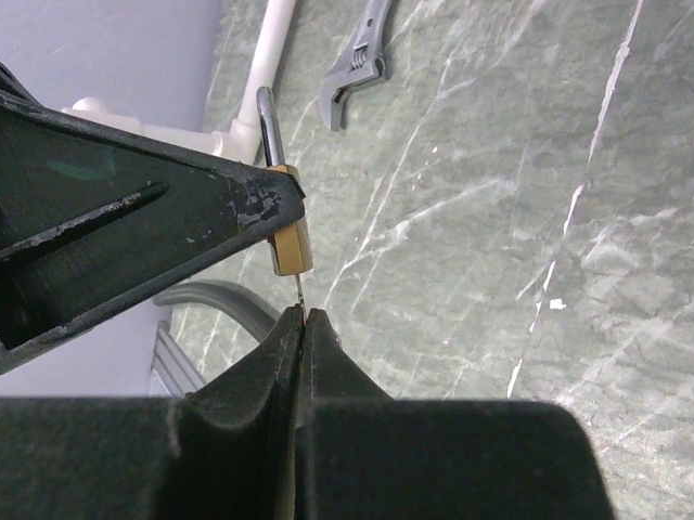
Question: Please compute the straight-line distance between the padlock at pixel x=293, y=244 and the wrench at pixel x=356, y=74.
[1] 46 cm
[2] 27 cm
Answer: [2] 27 cm

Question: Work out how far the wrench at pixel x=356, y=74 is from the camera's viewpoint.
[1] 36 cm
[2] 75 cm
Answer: [1] 36 cm

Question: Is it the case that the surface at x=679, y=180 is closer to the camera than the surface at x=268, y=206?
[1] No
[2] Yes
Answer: [1] No

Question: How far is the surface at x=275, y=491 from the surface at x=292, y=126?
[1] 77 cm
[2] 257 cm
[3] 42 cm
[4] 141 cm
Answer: [3] 42 cm

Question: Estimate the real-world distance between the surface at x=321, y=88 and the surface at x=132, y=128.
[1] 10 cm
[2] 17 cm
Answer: [2] 17 cm

